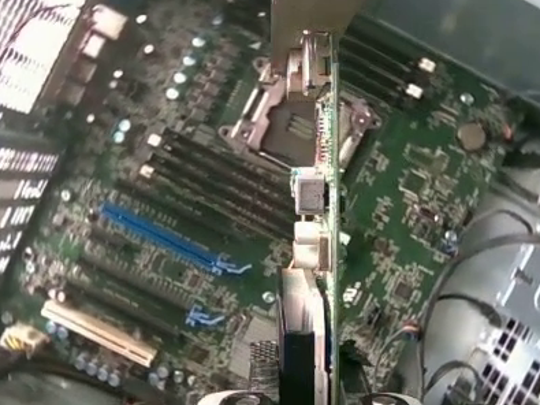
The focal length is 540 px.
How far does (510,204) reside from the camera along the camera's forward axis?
15.93 inches

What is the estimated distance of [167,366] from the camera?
0.393 meters

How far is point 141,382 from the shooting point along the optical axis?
1.287ft

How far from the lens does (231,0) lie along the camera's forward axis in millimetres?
376

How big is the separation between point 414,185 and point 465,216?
4.4 centimetres

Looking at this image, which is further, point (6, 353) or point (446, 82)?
point (446, 82)

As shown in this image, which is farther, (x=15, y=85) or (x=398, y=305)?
(x=398, y=305)

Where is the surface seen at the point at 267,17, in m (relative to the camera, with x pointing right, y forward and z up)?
(-0.002, 0.385, 0.133)

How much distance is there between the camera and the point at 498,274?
40.3cm

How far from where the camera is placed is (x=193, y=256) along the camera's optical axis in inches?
15.12

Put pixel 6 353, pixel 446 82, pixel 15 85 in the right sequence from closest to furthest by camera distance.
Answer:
pixel 15 85 → pixel 6 353 → pixel 446 82

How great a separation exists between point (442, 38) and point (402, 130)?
0.069 meters

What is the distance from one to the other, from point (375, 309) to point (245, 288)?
0.312 ft

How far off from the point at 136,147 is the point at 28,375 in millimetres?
174

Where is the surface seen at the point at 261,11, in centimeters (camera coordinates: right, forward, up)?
(-0.6, 38.5, 13.7)

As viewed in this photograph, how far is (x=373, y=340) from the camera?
0.396 metres

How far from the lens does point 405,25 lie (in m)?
0.367

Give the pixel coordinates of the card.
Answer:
(309, 285)
